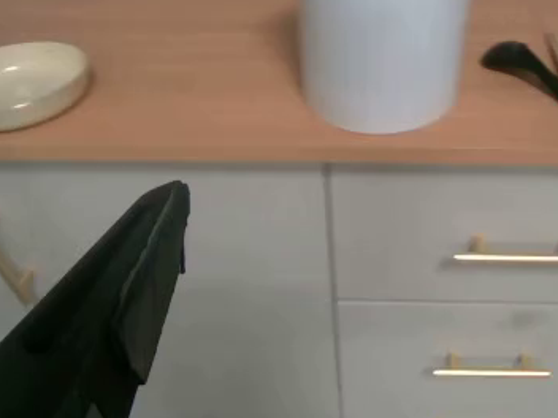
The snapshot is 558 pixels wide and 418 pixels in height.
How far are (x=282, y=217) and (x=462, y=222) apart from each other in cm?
17.6

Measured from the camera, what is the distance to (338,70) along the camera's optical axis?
0.423 m

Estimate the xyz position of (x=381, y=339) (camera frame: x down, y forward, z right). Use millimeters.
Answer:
(171, 671, 134)

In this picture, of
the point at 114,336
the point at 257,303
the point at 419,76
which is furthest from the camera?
the point at 257,303

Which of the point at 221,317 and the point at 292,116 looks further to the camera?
the point at 221,317

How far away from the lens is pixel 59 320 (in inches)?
3.60

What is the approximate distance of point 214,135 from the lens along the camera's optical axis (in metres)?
0.470

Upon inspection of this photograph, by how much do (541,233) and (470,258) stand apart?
74 millimetres

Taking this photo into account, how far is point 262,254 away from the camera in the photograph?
564 mm

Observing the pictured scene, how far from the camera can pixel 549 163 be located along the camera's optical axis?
0.412 m

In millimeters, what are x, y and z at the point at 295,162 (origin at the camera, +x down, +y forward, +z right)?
(-41, 466, 16)

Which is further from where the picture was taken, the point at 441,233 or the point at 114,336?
the point at 441,233

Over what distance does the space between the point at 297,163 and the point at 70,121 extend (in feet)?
0.694

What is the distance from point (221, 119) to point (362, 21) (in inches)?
6.29

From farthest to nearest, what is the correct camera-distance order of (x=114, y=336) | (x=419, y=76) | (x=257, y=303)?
(x=257, y=303), (x=419, y=76), (x=114, y=336)

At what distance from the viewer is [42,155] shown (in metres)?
0.483

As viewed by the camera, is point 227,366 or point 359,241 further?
point 227,366

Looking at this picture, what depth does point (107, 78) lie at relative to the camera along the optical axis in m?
0.552

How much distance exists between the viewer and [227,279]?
0.605 m

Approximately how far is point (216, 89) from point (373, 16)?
188 millimetres

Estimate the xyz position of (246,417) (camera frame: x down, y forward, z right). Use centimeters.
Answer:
(35.6, 90.5, -5.3)

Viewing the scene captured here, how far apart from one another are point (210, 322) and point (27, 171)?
282mm

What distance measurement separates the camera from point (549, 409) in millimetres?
743
